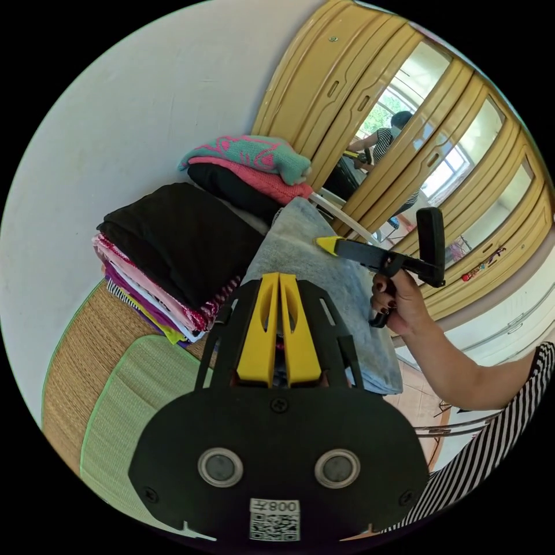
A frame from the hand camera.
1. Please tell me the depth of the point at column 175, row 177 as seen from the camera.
That's 18.7 inches.
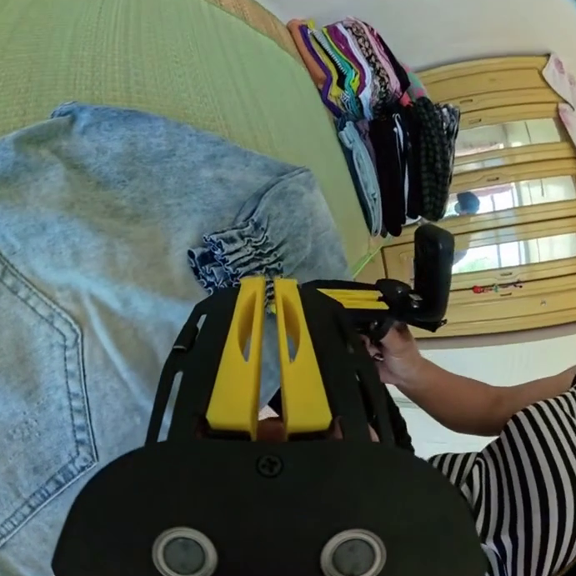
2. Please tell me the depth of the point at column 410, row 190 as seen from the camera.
That's 33.9 inches.
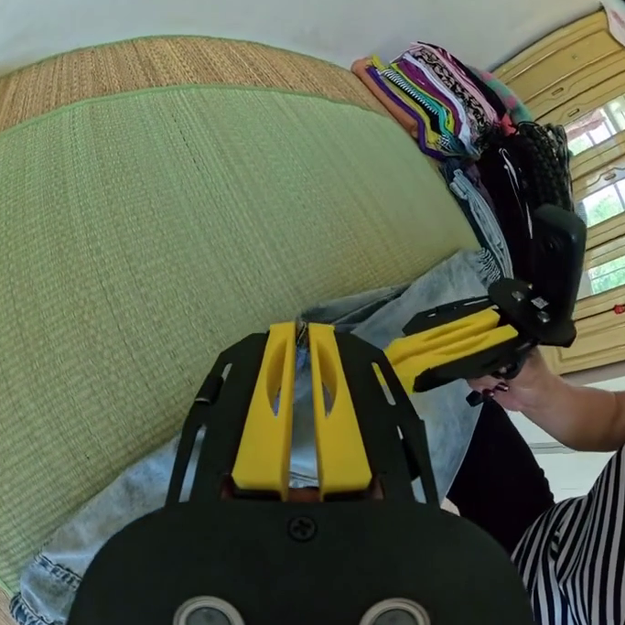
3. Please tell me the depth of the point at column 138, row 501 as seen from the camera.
That's 6.3 inches.
